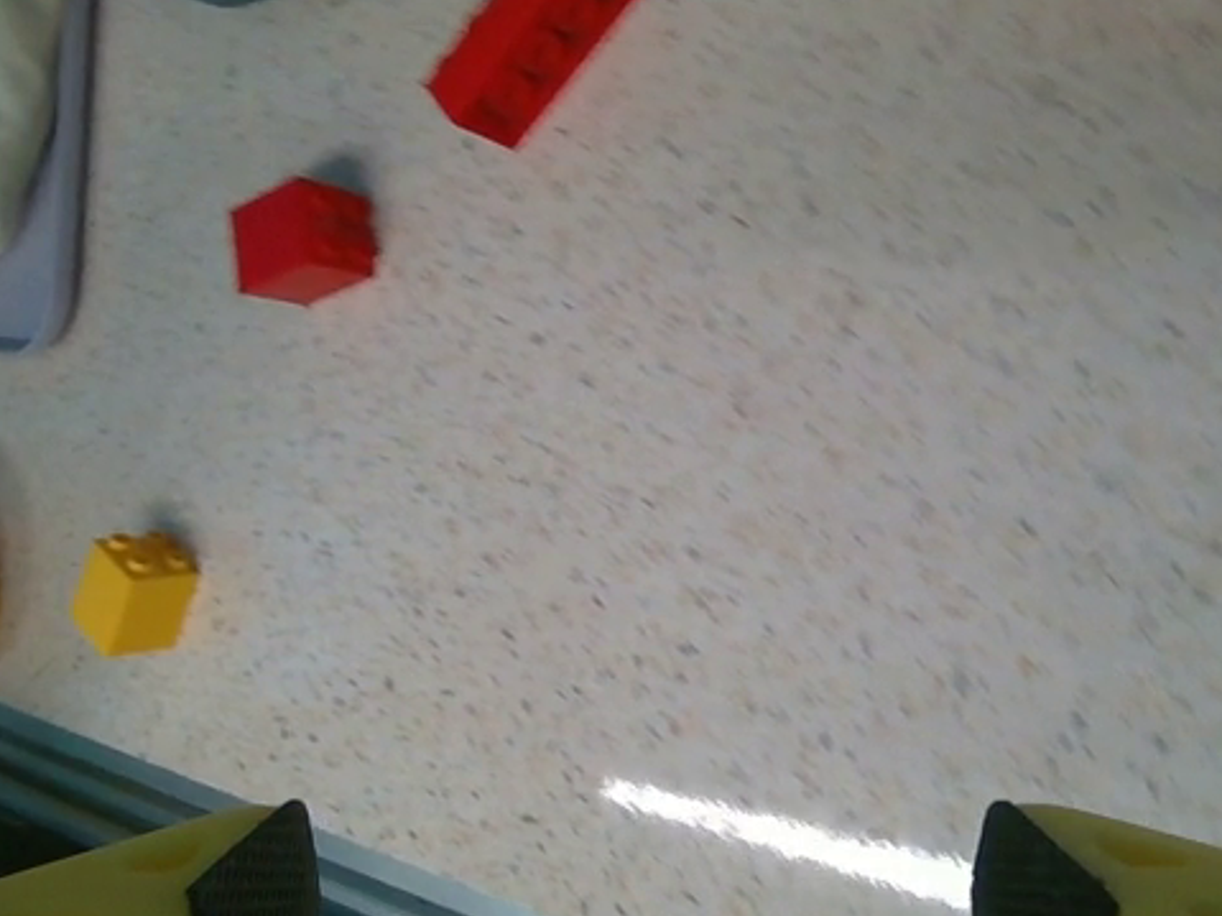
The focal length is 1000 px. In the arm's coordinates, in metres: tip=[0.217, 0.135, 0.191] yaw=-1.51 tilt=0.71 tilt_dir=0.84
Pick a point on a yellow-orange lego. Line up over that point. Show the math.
Yellow-orange lego: pixel (141, 580)
Spot straight below the gripper: (1019, 633)
Error right in the image ≈ -0.325 m
Error up in the image ≈ 0.004 m
Image right, in the arm's axes = (cos(yaw), sin(yaw)) = (cos(-1.51), sin(-1.51)) = (0.061, -0.998)
Image up, in the arm's axes = (-sin(yaw), cos(yaw)) = (0.998, 0.061)
Move = error right × image right + error up × image up = -0.325 × (0.061, -0.998) + 0.004 × (0.998, 0.061) = (-0.016, 0.325) m
Goal = tip + move = (0.217, 0.135) + (-0.016, 0.325) = (0.201, 0.460) m
Length of the move = √((-0.016)² + 0.325²) = 0.325 m
Lined up to begin with (within 0.02 m)? 0.325 ≥ 0.02, so no
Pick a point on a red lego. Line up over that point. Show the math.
Red lego: pixel (554, 6)
Spot straight below the gripper: (1019, 633)
Error right in the image ≈ -0.120 m
Error up in the image ≈ 0.179 m
Image right, in the arm's axes = (cos(yaw), sin(yaw)) = (cos(-1.51), sin(-1.51)) = (0.061, -0.998)
Image up, in the arm's axes = (-sin(yaw), cos(yaw)) = (0.998, 0.061)
Move = error right × image right + error up × image up = -0.120 × (0.061, -0.998) + 0.179 × (0.998, 0.061) = (0.171, 0.131) m
Goal = tip + move = (0.217, 0.135) + (0.171, 0.131) = (0.388, 0.266) m
Length of the move = √(0.171² + 0.131²) = 0.215 m
Lined up to begin with (within 0.02 m)? 0.215 ≥ 0.02, so no
